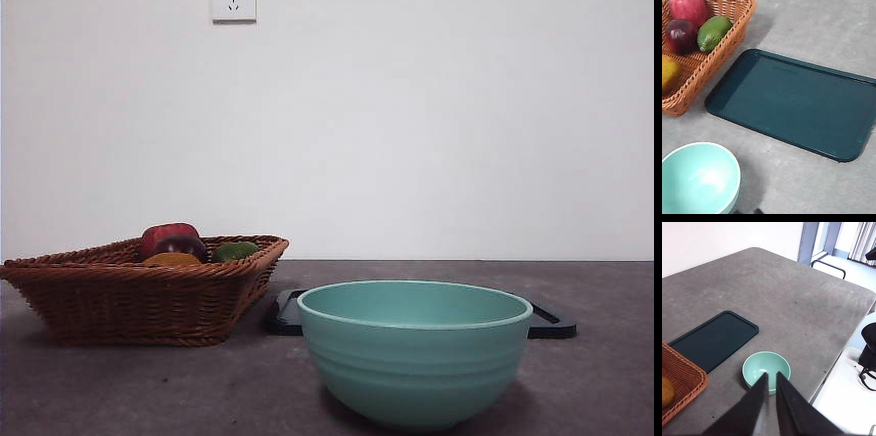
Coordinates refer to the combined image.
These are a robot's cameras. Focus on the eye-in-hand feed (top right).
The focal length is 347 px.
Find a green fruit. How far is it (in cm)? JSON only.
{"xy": [713, 32], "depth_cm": 61.2}
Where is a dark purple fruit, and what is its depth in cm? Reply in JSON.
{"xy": [681, 34], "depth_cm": 62.0}
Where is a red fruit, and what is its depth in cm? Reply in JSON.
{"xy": [690, 4], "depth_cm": 64.5}
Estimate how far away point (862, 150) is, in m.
0.49
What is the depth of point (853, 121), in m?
0.52
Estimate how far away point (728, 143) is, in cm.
53.8
